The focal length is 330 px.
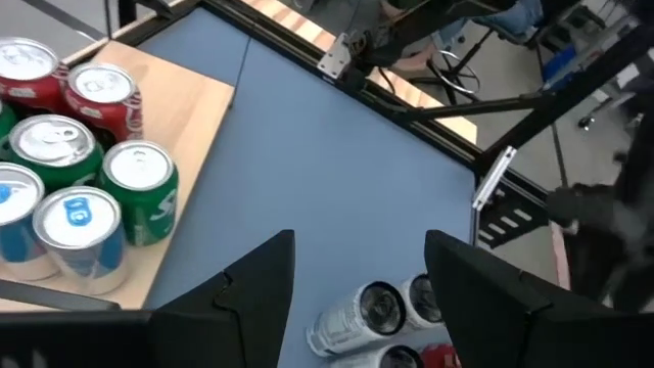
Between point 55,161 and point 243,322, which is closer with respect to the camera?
point 243,322

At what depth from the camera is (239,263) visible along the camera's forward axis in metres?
0.080

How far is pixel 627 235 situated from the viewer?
25.2cm

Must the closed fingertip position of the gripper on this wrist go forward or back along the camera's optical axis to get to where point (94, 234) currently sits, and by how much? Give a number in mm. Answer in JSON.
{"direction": "forward", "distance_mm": 137}

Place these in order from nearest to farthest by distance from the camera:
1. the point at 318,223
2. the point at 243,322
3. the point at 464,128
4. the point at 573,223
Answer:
1. the point at 243,322
2. the point at 573,223
3. the point at 318,223
4. the point at 464,128

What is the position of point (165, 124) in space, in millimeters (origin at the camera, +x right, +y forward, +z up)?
(-238, 475, 90)

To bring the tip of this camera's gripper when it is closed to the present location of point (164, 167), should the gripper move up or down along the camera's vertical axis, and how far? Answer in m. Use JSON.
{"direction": "up", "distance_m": 0.038}

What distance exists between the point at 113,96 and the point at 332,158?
14.86 inches

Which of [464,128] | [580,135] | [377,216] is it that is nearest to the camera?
[377,216]

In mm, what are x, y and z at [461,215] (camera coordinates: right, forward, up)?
(278, 700, -60)

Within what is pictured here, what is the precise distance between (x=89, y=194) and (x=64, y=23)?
1751mm

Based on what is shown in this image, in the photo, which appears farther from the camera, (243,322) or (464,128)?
(464,128)

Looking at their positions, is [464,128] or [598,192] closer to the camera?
[598,192]

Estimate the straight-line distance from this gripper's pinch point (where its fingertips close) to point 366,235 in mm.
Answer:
469

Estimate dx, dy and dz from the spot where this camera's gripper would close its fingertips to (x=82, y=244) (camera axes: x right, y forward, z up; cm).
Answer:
(-19.2, 13.1, -2.4)

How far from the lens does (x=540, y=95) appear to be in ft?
2.164

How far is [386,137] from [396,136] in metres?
0.032

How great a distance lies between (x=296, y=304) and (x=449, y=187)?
440 millimetres

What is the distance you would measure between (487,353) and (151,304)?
0.419 metres

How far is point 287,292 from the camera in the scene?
9.4 cm

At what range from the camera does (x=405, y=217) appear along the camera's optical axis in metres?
0.631

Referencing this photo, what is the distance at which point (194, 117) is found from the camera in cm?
50.2

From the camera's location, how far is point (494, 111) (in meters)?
0.695

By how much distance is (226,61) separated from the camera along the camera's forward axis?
643mm

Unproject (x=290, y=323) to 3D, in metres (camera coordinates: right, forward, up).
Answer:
(-0.053, 0.447, -0.185)

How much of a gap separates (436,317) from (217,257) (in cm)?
29.0

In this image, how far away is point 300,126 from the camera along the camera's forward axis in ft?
2.093
